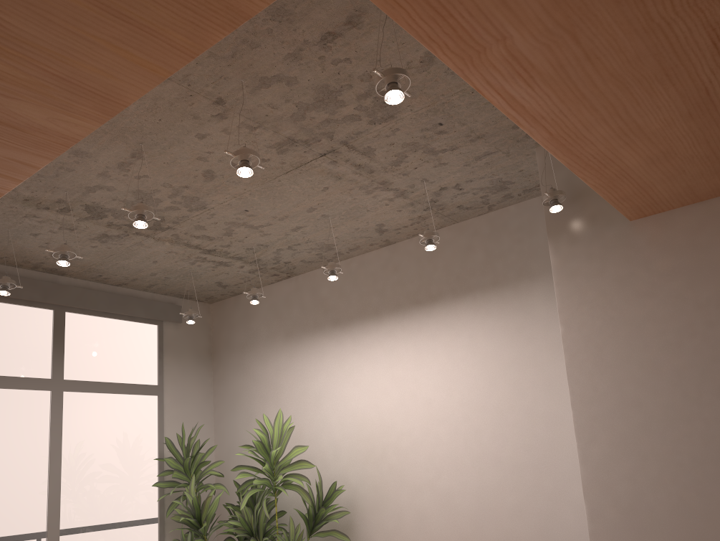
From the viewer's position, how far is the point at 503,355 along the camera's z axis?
14.8 feet

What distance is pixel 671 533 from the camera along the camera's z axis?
117 inches

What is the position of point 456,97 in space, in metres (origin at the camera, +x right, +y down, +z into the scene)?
(0.49, -0.86, 3.30)

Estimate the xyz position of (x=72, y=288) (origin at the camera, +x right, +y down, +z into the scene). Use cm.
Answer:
(-250, 15, 550)

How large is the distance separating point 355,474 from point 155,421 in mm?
2038

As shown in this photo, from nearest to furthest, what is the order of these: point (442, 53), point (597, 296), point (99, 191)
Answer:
point (442, 53)
point (597, 296)
point (99, 191)

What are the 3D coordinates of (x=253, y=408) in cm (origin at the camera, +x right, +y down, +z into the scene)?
(-103, 133, 601)

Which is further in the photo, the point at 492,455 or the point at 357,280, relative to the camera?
the point at 357,280

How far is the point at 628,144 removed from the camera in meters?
2.58

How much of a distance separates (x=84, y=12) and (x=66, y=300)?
14.8 feet

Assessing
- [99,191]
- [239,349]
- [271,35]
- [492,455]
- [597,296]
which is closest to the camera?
[271,35]

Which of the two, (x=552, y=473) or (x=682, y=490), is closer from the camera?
(x=682, y=490)

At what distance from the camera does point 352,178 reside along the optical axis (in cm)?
408

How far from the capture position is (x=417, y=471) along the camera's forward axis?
4.74 metres

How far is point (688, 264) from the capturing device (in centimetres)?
320

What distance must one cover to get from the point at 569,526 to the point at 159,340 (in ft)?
13.3

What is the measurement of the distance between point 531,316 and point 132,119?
283 centimetres

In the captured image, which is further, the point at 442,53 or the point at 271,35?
the point at 271,35

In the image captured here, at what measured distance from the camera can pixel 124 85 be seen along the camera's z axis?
1683mm

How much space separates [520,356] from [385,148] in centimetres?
176

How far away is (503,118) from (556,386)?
182 cm

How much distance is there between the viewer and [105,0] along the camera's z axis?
1398 millimetres

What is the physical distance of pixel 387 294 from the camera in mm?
5261
